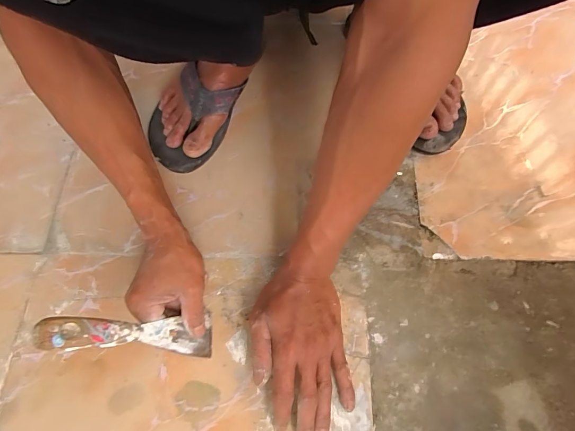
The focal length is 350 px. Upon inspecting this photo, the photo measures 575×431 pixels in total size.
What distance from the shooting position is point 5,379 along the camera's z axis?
0.393 metres

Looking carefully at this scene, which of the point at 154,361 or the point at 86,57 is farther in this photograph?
the point at 154,361

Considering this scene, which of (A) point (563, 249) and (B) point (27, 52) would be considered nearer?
(B) point (27, 52)

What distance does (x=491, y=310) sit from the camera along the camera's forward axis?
1.335 feet

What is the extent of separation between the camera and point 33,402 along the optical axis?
382mm

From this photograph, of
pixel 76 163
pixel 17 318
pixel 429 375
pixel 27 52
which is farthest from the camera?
pixel 76 163

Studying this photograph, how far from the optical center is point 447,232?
1.435 feet

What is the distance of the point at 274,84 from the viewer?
54.0 centimetres

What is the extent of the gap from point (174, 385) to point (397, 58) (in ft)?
1.244

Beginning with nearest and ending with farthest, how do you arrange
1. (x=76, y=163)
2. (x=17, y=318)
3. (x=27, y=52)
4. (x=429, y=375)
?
1. (x=27, y=52)
2. (x=429, y=375)
3. (x=17, y=318)
4. (x=76, y=163)

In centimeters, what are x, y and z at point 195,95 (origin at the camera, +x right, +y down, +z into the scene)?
(-12.4, -16.1, 47.1)

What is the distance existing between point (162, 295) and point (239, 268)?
0.349ft

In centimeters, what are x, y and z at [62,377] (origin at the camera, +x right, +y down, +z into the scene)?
(-25.0, 18.0, 39.1)

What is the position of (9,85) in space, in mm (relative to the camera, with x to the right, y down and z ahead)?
(-442, -206, 559)

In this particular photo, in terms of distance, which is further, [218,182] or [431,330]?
[218,182]

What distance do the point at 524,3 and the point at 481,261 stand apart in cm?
26.8

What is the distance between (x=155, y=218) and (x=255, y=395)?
21.5 centimetres

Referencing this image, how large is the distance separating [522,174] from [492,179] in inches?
1.65

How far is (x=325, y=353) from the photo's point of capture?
36.4cm

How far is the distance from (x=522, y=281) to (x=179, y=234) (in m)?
0.396

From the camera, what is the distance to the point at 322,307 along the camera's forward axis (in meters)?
0.375

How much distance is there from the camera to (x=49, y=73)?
338 millimetres

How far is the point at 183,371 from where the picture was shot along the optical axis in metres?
0.389
